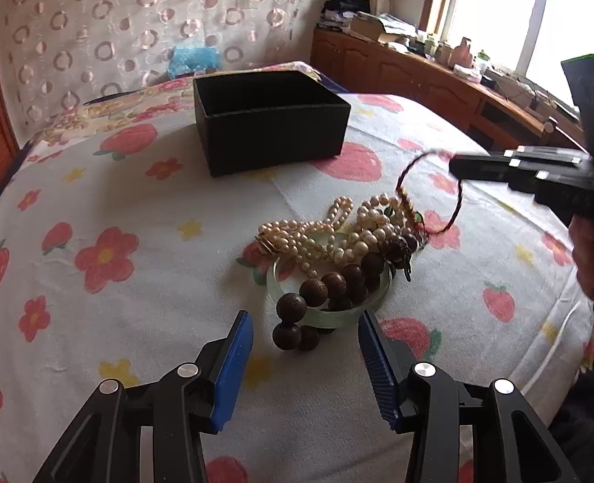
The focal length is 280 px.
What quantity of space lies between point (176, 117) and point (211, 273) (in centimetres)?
25.2

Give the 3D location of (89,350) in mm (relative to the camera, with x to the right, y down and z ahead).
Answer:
(-121, 62, 118)

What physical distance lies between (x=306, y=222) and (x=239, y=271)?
55 mm

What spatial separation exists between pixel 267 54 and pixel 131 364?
7.415 feet

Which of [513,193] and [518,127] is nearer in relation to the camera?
[513,193]

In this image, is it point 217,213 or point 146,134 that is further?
point 146,134

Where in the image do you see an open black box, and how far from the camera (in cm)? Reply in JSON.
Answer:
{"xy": [271, 120], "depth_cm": 20.6}

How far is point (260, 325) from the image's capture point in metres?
0.145

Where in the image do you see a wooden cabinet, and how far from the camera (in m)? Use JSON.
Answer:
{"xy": [420, 71], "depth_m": 1.213}

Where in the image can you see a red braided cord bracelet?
[437, 192]

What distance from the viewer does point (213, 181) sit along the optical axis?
0.731 feet

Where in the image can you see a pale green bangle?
[330,310]

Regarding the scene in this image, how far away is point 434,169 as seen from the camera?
0.910ft

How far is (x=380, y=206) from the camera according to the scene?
20.4 cm

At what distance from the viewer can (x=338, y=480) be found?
9.3 centimetres

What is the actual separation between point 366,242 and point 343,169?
0.402 ft

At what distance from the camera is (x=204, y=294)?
0.154m

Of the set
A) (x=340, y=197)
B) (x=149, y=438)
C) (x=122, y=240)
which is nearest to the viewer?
(x=149, y=438)

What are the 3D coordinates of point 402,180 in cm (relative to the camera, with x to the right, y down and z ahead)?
(10.1, -6.0, 25.0)

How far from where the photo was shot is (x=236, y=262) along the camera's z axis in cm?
17.1

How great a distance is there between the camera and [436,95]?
3.911 feet
